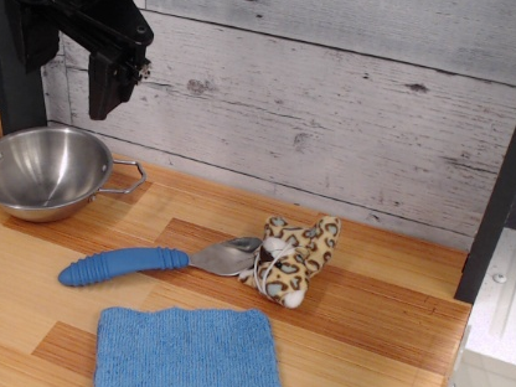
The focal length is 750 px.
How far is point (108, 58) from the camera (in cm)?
38.5
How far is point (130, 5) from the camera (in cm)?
38.4
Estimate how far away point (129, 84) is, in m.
0.423
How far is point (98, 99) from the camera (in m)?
0.411
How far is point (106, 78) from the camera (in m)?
0.393
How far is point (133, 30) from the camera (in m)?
0.376
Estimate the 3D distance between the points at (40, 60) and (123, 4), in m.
0.081
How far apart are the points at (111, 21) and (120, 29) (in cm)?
0.7
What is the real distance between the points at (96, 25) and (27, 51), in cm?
6.9
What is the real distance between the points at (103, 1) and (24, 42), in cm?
6.2
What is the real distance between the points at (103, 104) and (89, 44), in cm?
3.2
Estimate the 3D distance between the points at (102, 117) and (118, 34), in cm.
6.0
